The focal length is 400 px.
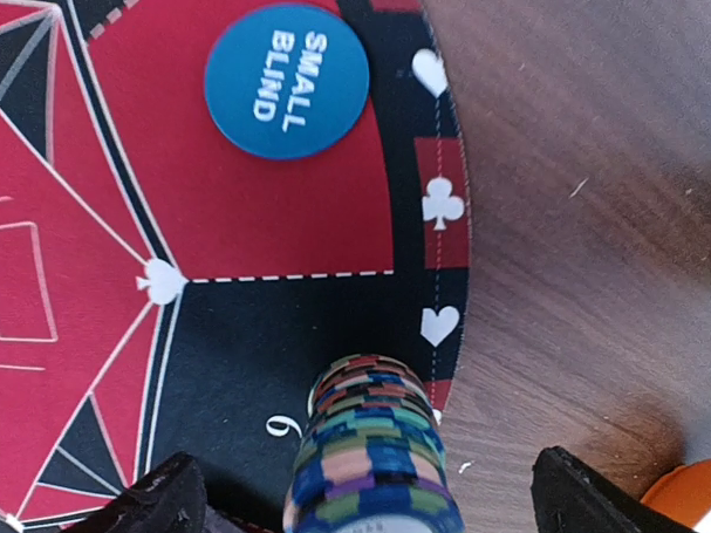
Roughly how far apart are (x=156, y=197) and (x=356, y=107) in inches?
2.67

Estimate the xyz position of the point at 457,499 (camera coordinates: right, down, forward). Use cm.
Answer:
(4.6, 10.7, 15.8)

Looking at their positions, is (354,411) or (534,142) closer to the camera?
(354,411)

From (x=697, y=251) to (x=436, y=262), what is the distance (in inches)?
5.54

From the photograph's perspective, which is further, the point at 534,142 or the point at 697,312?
the point at 697,312

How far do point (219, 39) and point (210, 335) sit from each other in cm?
9.5

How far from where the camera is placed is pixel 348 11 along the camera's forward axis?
10.6cm

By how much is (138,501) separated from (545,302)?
0.143 m

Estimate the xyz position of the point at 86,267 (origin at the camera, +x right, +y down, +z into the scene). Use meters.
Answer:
(-0.093, 0.000, 0.116)

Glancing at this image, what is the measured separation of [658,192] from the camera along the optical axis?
0.134m

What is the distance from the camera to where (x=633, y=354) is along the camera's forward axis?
0.151 meters

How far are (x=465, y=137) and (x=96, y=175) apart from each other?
4.79 inches

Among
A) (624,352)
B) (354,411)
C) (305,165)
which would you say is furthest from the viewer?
(624,352)

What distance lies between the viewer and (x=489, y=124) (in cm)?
12.1

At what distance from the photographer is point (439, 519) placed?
0.239ft

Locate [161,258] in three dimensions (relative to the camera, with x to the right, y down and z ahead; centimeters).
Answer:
(-6.3, -0.3, 11.8)

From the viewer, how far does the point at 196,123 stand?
0.361 ft

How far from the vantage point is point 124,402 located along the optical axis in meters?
0.128

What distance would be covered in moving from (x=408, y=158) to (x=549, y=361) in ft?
0.323

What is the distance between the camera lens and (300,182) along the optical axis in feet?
0.385

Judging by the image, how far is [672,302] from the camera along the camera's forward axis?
0.486 feet

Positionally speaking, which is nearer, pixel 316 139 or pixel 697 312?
pixel 316 139

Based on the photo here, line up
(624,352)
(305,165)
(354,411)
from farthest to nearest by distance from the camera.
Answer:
(624,352) → (305,165) → (354,411)
